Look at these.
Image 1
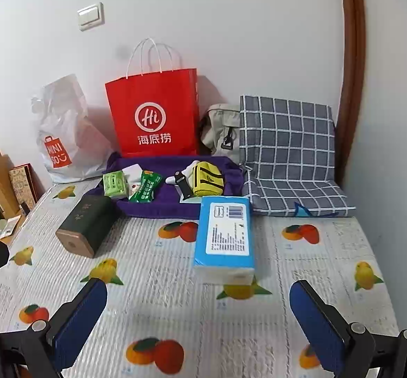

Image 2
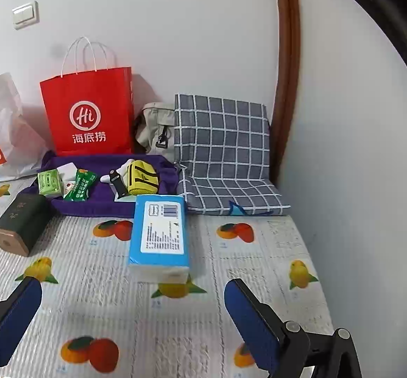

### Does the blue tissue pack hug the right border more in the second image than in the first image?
No.

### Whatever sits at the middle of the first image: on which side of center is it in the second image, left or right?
Left.

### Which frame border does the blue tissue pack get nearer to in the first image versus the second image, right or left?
Right.

